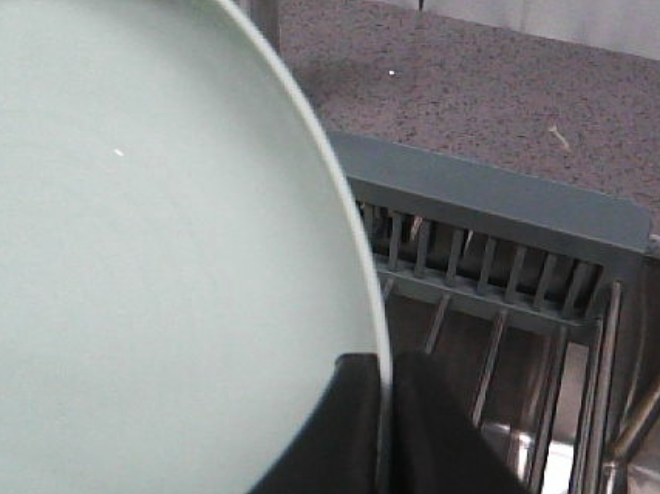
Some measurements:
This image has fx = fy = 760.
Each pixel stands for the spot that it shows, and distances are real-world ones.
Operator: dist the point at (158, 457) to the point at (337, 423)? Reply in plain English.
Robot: Around 7.8 centimetres.
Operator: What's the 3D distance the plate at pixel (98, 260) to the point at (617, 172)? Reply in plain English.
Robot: Close to 34.2 centimetres.
